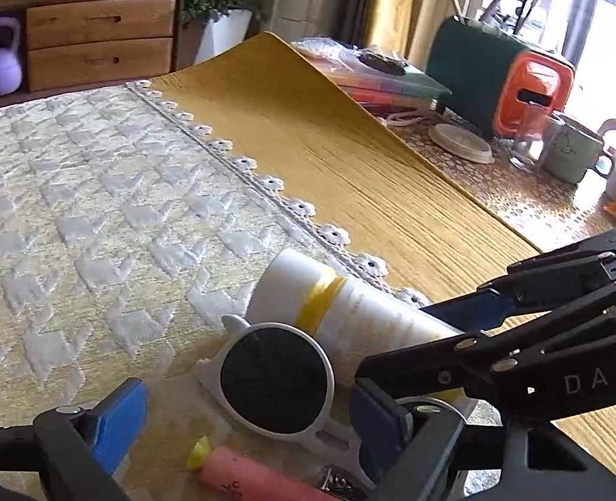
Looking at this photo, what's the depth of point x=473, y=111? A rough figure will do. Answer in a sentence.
Point x=473, y=111 lies at roughly 0.54m from the camera.
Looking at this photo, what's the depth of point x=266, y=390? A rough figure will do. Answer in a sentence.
Point x=266, y=390 lies at roughly 0.16m from the camera.
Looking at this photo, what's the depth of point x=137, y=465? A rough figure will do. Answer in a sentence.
Point x=137, y=465 lies at roughly 0.15m from the camera.
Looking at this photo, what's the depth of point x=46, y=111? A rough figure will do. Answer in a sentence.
Point x=46, y=111 lies at roughly 0.37m from the camera.
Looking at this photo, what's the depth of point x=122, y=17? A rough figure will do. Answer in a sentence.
Point x=122, y=17 lies at roughly 1.22m from the camera.
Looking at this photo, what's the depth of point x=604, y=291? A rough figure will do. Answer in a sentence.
Point x=604, y=291 lies at roughly 0.13m from the camera.
